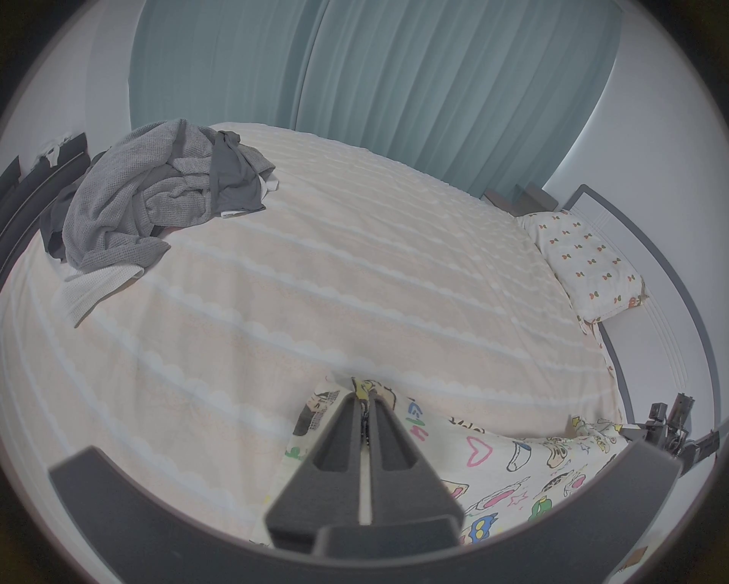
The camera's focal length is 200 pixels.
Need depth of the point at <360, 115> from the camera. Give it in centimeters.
85.9
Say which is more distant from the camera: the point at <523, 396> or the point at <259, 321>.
point at <523, 396>
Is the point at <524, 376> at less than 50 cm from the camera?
yes
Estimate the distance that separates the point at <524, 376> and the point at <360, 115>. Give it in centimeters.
129.5
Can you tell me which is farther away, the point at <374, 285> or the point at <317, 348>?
point at <374, 285>
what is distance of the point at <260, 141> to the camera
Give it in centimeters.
55.2
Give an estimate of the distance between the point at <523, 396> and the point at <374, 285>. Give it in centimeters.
27.9
